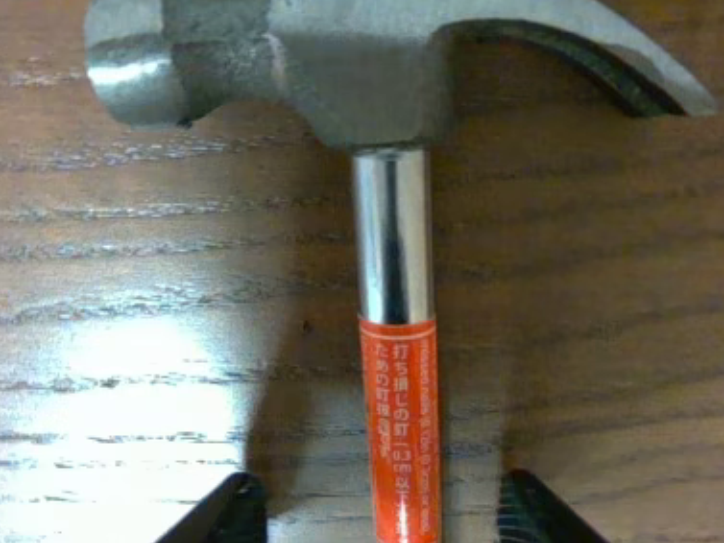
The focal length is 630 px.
depth at the spot at (123, 540): 0.101 metres
depth offset the spot at (502, 440) relative to the spot at (333, 56): 0.030 metres
camera range to the spot at (0, 66): 0.081 metres
spatial distance the spot at (296, 258) to the spot at (123, 540): 0.057 metres
the spot at (296, 258) camera range: 0.087 metres
distance the spot at (517, 463) to the spot at (0, 66): 0.092 metres
